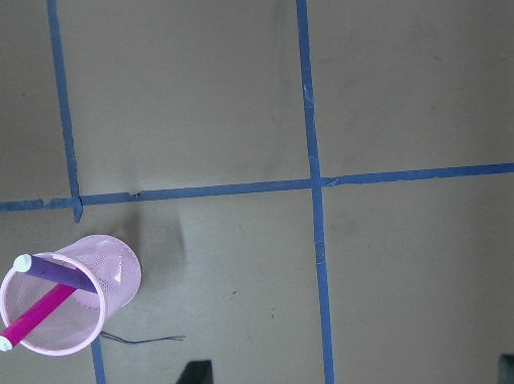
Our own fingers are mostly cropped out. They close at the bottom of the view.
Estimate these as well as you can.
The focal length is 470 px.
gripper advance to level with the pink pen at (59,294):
249 millimetres
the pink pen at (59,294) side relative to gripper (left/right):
Left
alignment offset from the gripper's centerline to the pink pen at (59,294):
242 millimetres left, 55 millimetres down
